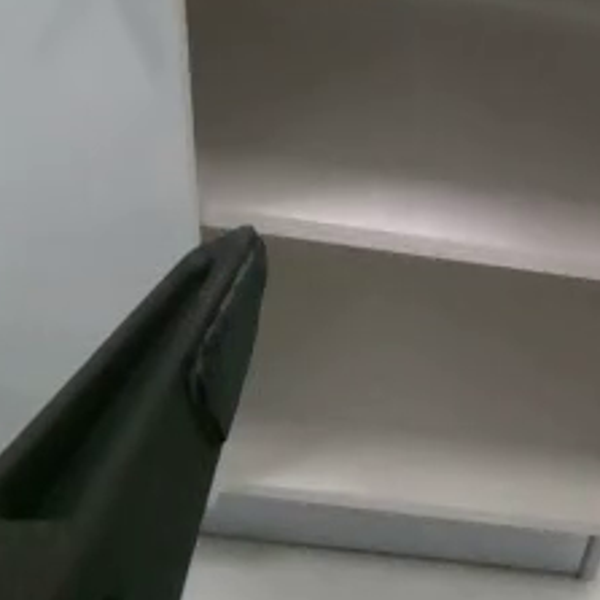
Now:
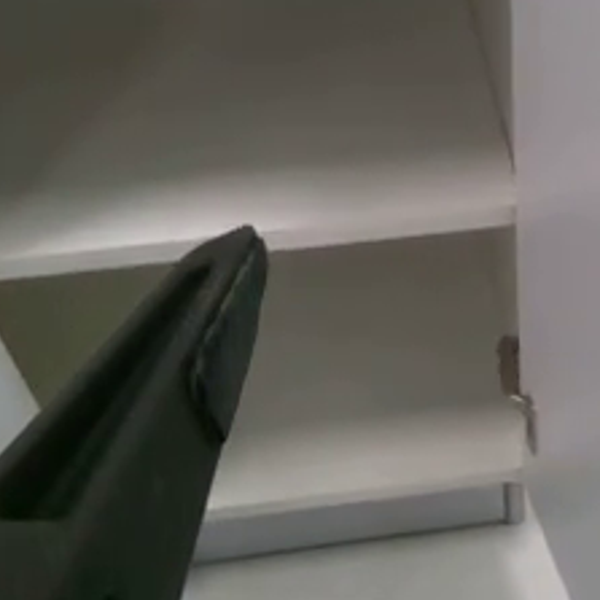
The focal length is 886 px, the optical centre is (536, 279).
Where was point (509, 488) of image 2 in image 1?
[593, 543]
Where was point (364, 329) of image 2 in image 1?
[487, 358]
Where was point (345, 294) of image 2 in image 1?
[474, 321]
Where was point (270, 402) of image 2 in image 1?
[390, 405]
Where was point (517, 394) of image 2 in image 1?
out of view
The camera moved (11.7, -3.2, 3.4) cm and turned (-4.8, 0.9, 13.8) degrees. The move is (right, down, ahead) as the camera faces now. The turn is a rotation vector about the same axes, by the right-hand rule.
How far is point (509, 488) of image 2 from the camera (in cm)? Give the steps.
Same point in image 1: (593, 543)
Lens distortion: small
With the camera's turn undone = (593, 543) rotated by (4.8, -0.9, -13.8) degrees = (629, 445)
Disparity in x = 629 - 509 = 120 px
Pixels from centre = 629 - 536 = 93 px
Depth = (focal length · move right - pixels from centre · move ahead) / disparity = (886 · 11.7 - 93 · 3.4) / 120 = (10366.2 - 316.2) / 120 = 10050 / 120 = 83.8 cm
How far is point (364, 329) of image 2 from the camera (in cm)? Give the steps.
Same point in image 1: (487, 358)
Lens distortion: small
With the camera's turn undone = (487, 358) rotated by (4.8, -0.9, -13.8) degrees = (485, 295)
Disparity in x = 485 - 364 = 121 px
Pixels from centre = 485 - 536 = -51 px
Depth = (focal length · move right - pixels from centre · move ahead) / disparity = (886 · 11.7 - (-51) · 3.4) / 121 = (10366.2 - (-173.4)) / 121 = 10539.6 / 121 = 87.1 cm
